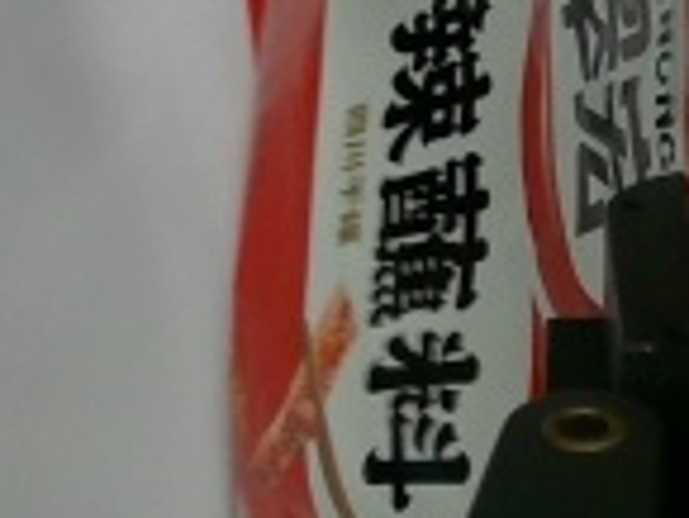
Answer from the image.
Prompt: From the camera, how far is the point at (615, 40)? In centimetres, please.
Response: about 12.4 centimetres

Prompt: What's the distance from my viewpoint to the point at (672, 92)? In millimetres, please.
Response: about 103 millimetres

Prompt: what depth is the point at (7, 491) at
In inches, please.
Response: about 9.9 inches

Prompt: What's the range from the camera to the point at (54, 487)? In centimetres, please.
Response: about 25.2 centimetres

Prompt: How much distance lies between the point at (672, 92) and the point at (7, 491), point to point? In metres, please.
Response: about 0.194 metres

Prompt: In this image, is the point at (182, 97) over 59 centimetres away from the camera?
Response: no

